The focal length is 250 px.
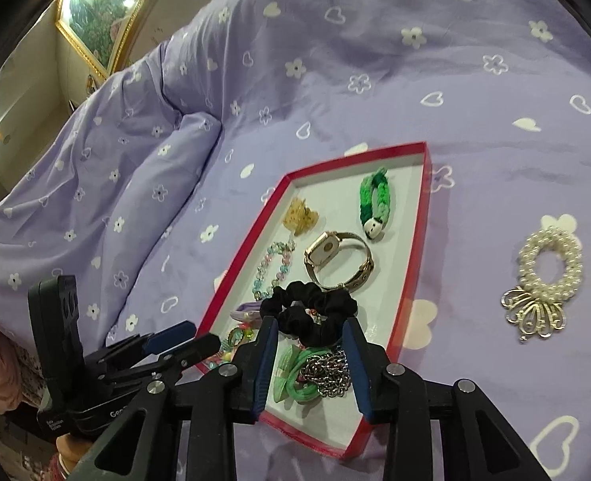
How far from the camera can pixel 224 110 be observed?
0.627m

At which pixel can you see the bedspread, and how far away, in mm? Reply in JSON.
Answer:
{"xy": [341, 67], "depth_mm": 368}

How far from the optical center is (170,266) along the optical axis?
0.451 m

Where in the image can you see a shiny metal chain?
[329, 372]

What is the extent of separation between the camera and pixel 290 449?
12.6cm

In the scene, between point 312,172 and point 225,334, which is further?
point 312,172

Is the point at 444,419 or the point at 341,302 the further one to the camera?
the point at 341,302

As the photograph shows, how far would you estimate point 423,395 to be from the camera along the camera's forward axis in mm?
58

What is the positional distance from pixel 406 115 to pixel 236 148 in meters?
0.424

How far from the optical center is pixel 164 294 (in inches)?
15.60

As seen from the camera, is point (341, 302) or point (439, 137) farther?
point (439, 137)

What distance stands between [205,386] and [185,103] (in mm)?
874

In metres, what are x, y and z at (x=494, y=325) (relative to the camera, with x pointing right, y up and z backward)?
(0.127, -0.052, -0.111)

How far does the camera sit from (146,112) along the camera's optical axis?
0.694 m

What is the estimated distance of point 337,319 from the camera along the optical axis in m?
0.166

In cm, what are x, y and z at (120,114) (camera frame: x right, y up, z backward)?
(-63.6, 47.1, -63.2)

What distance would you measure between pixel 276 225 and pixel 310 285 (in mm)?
143

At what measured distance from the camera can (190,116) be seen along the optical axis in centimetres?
67.1

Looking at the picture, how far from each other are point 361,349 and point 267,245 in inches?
9.34
